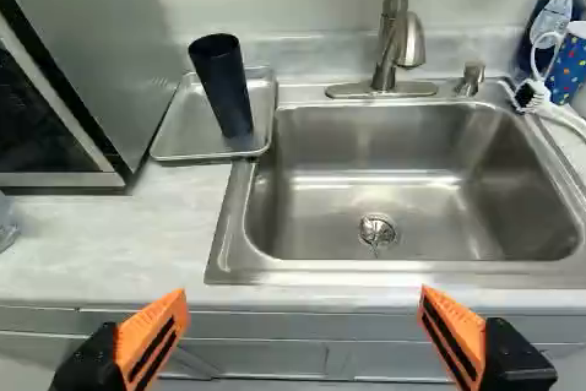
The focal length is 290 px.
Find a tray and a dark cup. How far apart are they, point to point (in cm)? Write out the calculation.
Tray: pixel (189, 135), depth: about 62.8 cm
Dark cup: pixel (224, 86), depth: about 51.5 cm
Difference in the image plane: about 11.7 cm
Depth difference = 62.8 - 51.5 = 11.3 cm
Total distance = sqrt(difference in the image plane^2 + depth difference^2) = sqrt(11.7^2 + 11.3^2) = 16.3 cm
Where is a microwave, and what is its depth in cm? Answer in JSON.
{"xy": [42, 60], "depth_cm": 34.4}
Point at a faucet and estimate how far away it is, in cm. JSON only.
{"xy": [402, 42], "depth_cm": 42.9}
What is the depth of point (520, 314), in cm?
40.7
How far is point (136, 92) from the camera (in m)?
0.53
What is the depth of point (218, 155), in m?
0.56
